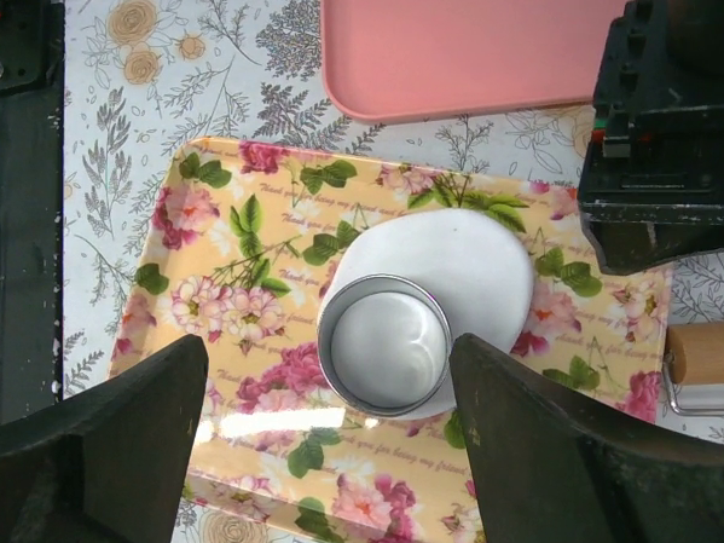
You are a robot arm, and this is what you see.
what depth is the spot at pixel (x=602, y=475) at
6.8 cm
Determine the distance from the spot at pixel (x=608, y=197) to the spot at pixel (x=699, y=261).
14.1 cm
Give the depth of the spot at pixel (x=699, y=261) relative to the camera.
29.6 cm
